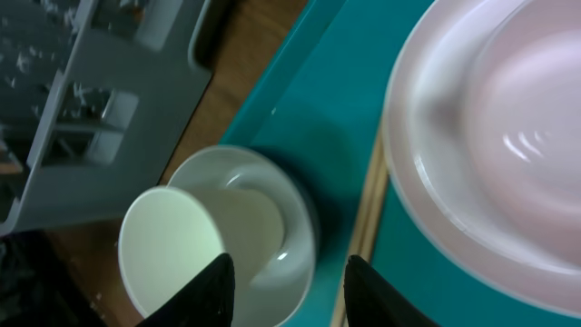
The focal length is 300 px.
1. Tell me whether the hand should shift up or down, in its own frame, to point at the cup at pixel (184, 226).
down
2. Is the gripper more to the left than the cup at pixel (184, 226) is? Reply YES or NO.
NO
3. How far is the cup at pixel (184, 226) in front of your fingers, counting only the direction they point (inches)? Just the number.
2.0
